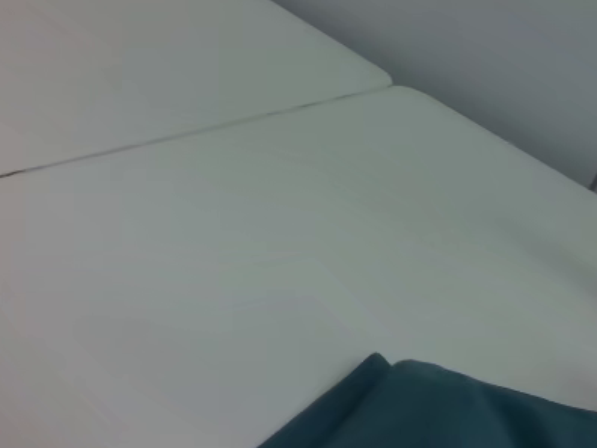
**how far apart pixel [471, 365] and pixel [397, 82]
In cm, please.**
46.8 cm

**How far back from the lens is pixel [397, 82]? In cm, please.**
91.1 cm

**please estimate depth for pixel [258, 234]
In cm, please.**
53.3 cm

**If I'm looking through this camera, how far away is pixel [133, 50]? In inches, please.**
27.5 in

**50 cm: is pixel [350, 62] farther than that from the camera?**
yes

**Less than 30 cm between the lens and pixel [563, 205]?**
no

